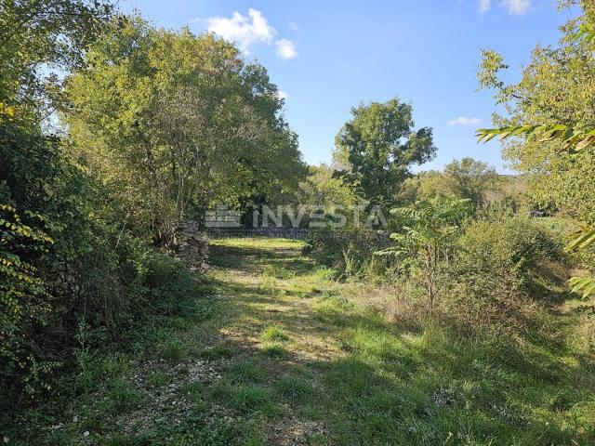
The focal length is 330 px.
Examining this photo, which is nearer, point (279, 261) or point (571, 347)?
point (571, 347)

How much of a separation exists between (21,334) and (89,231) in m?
1.37

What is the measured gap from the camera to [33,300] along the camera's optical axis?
360 cm

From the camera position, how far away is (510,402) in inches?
151

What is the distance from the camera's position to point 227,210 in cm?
2019

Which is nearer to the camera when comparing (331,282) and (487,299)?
(487,299)

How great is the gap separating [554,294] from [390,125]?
17724 mm

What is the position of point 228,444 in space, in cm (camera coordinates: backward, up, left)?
(-304, -204, 64)

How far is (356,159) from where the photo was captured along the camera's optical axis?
78.6 feet

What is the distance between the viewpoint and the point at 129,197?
820 cm

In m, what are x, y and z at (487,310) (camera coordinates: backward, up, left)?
(-5.64, -1.50, -3.24)

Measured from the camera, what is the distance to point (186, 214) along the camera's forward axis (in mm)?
10656

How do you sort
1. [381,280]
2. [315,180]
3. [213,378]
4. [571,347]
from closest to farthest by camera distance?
[213,378], [571,347], [381,280], [315,180]

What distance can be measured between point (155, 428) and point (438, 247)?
540 cm

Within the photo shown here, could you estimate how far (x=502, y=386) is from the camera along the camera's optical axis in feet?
13.7

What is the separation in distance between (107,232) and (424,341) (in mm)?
5441

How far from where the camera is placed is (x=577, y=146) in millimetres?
1424

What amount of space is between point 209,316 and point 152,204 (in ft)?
14.0

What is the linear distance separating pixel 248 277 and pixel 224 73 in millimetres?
8653

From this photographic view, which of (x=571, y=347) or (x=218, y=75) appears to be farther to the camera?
(x=218, y=75)

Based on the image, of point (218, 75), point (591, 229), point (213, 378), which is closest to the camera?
point (591, 229)

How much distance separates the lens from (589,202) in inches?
260

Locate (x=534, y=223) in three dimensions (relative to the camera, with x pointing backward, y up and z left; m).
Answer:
(-10.87, -0.02, -7.77)
